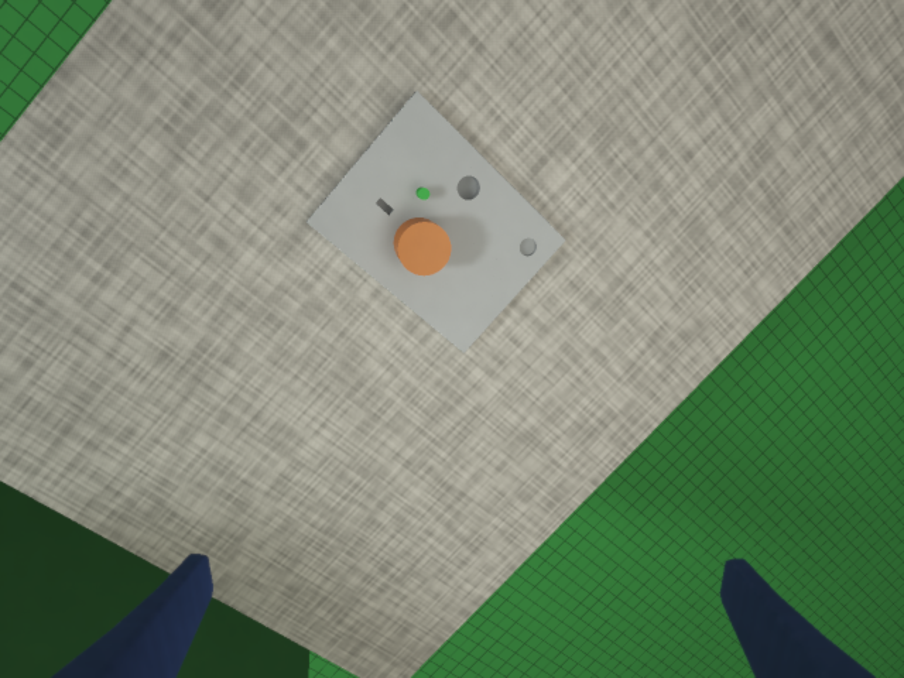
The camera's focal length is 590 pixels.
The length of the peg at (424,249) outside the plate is 3.0 cm.
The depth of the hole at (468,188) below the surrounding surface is 1.1 cm.
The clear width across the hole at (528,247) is 1.4 cm.
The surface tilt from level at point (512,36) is 0°.
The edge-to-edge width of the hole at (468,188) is 1.7 cm.
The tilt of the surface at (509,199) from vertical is 90°.
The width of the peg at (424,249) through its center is 3.8 cm.
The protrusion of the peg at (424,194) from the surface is 1.2 cm.
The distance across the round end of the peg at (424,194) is 0.8 cm.
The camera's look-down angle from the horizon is 69°.
